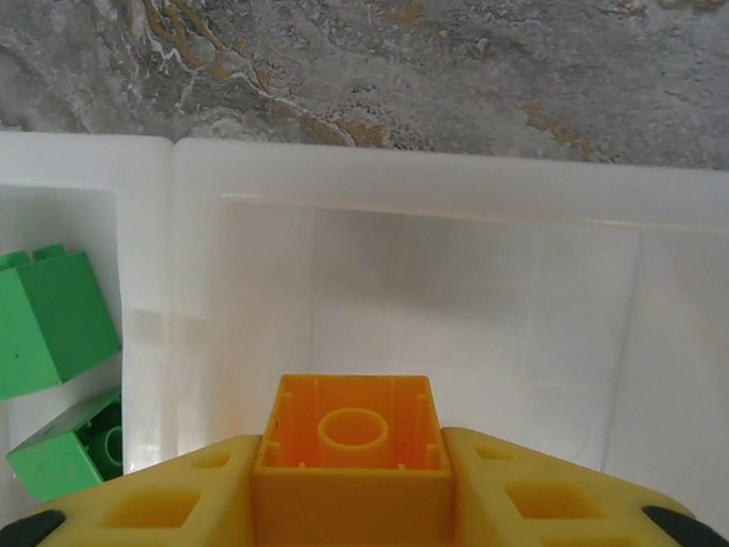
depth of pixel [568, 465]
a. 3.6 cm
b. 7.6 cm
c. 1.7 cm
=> b. 7.6 cm
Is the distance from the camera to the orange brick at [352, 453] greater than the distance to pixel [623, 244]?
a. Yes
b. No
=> b. No
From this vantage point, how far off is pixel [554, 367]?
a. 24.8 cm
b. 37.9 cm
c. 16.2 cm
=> c. 16.2 cm
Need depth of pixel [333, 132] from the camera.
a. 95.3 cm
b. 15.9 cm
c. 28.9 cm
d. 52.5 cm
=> b. 15.9 cm
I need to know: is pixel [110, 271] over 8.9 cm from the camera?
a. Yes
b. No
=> a. Yes
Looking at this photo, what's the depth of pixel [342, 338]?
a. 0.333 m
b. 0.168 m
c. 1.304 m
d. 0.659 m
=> b. 0.168 m
